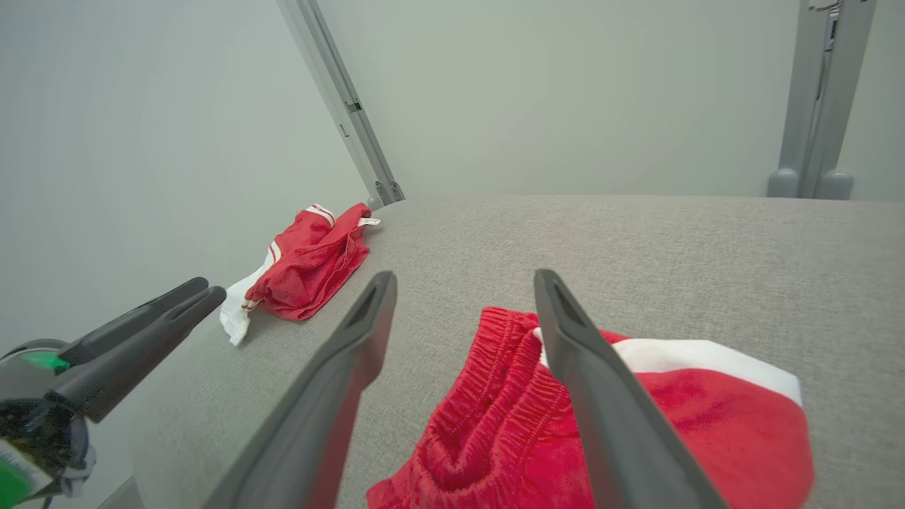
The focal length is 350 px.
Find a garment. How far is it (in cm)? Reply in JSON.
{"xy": [319, 252], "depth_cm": 41.3}
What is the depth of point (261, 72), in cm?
77.4
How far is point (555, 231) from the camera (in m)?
0.355
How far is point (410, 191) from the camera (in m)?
1.134
